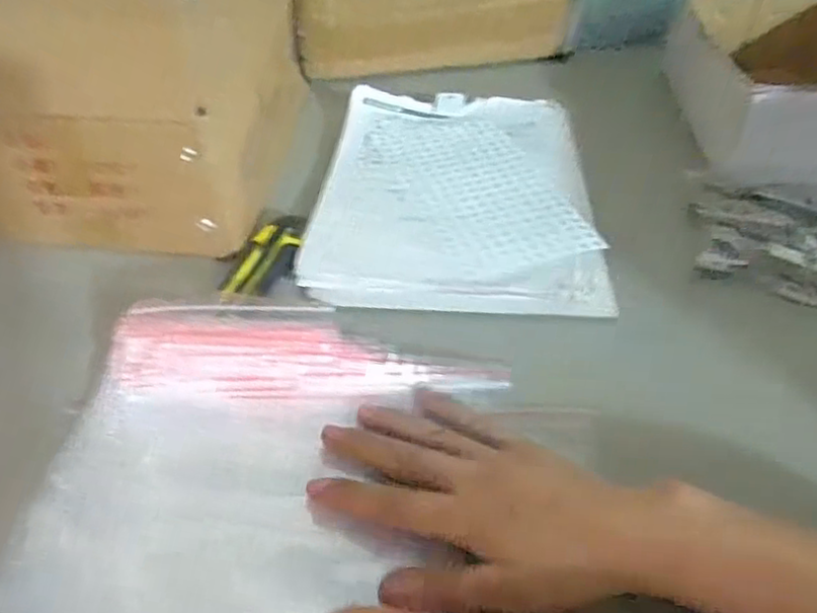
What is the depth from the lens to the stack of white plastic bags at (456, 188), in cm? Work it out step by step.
Edges: (294, 265), (608, 267)
Physical size parallel to the image plane ≈ 27.9 cm
Size in the image = √((608 - 294)² + (267 - 265)²) = 314 px
Focal length ≈ 690 px
Distance = focal length × physical size / size in the image = 690 × 27.9 / 314 = 61.3 cm
